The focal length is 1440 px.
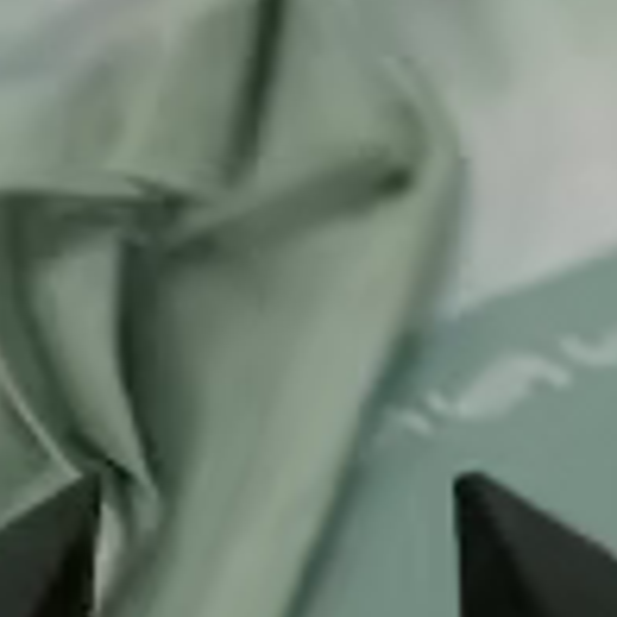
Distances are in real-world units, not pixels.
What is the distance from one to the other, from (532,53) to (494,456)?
8.7 cm

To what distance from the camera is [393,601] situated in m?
0.34

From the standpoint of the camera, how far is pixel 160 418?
36.7 cm

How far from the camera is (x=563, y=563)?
0.537 ft

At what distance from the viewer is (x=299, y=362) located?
1.119 feet

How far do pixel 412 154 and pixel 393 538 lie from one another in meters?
0.09

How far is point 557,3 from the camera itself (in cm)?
29.4

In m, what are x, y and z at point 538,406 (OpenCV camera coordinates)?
(0.049, 0.021, 0.308)

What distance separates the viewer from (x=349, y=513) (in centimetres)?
34.2

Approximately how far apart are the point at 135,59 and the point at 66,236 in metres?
0.05

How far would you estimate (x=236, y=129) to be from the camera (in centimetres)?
33.8

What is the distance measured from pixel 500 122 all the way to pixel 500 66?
0.01m

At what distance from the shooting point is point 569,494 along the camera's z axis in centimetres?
30.8

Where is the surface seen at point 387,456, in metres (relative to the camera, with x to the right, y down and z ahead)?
(0.018, 0.034, 0.333)

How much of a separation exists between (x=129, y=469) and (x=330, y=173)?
0.315 ft

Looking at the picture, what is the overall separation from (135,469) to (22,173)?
0.08 m

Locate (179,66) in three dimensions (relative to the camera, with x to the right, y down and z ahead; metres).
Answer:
(-0.031, -0.058, 0.344)

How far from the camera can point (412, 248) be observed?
319mm
